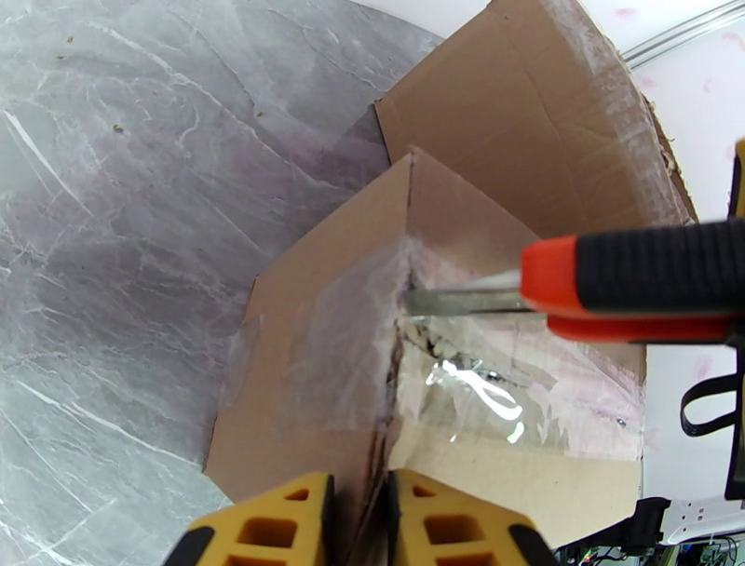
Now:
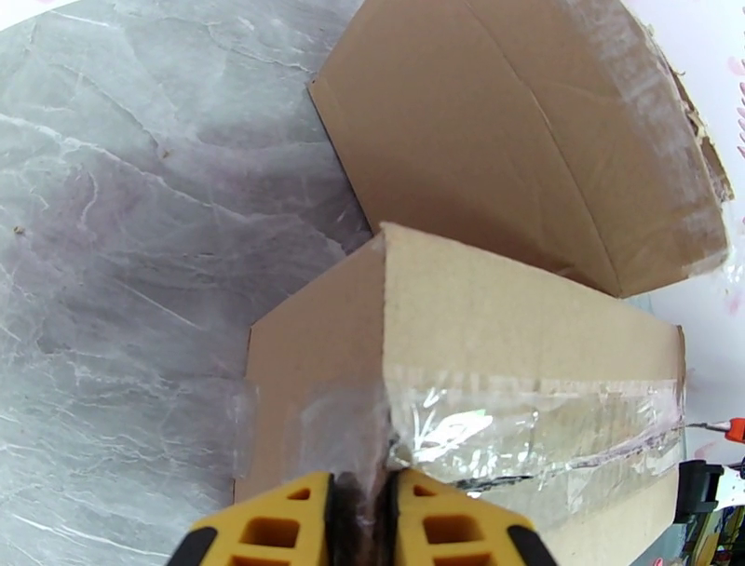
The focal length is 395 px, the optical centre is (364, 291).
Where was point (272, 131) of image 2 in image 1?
[344, 125]
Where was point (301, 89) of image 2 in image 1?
[369, 102]
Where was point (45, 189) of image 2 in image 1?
[150, 105]
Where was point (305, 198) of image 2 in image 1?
[362, 182]
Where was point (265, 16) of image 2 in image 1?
[348, 35]
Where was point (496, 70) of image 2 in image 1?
[534, 108]
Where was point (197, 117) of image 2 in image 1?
[289, 96]
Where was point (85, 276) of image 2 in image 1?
[173, 183]
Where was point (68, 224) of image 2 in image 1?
[167, 139]
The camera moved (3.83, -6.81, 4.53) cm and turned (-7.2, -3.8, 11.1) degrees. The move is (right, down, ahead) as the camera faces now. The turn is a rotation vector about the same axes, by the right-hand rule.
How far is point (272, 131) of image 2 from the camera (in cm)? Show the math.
In image 1: (344, 125)
Lens distortion: too large to triangulate
Estimated depth ≈ 26.8 cm
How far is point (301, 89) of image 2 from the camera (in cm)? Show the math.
In image 1: (369, 102)
Lens distortion: too large to triangulate
Estimated depth ≈ 28.9 cm
